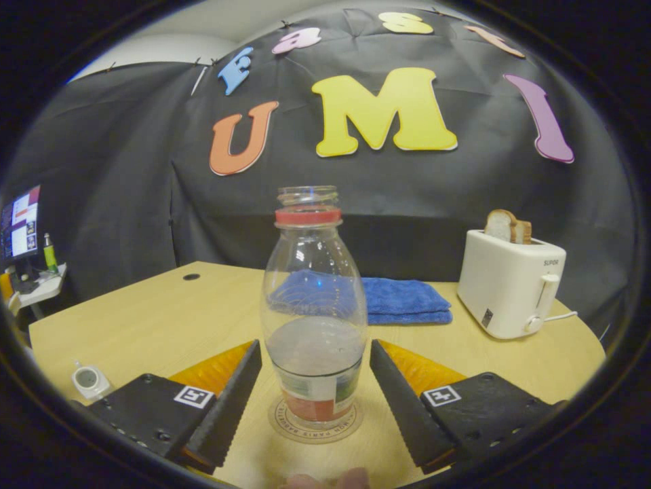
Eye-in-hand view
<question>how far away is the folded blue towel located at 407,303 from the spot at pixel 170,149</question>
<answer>about 129 centimeters</answer>
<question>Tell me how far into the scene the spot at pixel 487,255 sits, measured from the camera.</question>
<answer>about 29 centimeters</answer>
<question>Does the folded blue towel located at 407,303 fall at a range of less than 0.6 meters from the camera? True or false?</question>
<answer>true</answer>
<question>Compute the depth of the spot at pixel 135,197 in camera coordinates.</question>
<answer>about 72 centimeters</answer>
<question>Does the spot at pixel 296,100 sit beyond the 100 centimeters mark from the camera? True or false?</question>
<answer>false</answer>
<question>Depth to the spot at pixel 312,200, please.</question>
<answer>about 10 centimeters</answer>
